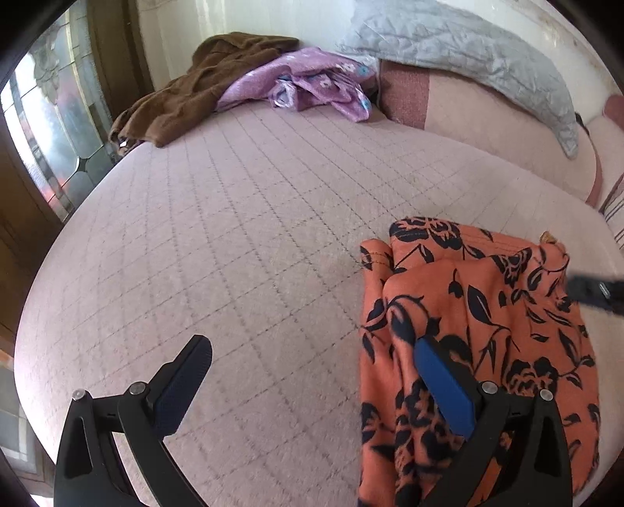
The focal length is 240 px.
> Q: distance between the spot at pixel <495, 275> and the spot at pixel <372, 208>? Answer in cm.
14.4 cm
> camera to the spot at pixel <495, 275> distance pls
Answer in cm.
14.1 cm
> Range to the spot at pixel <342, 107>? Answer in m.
0.355 m
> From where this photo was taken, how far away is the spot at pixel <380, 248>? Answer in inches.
6.8 in
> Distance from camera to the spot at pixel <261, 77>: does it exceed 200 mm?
yes
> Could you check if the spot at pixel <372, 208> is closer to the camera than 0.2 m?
no
